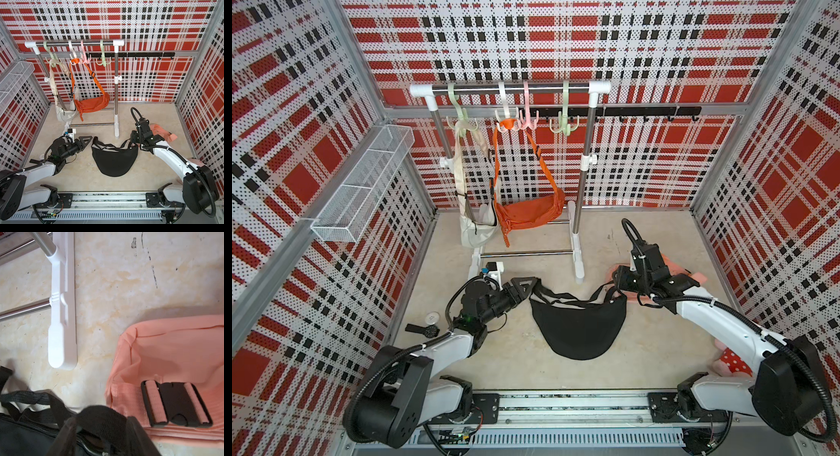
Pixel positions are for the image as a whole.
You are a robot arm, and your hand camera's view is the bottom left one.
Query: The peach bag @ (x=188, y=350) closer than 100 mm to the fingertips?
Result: no
